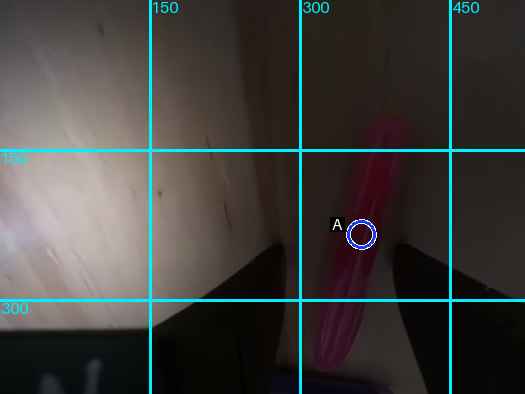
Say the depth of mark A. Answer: about 9 cm
